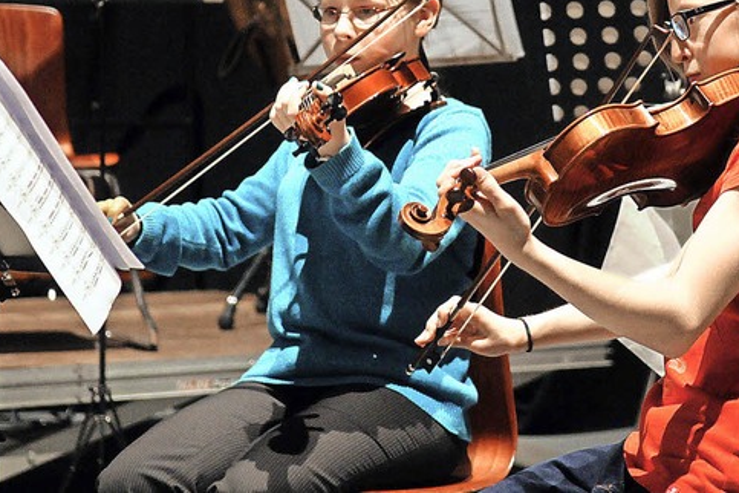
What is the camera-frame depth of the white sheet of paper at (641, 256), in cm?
326.5
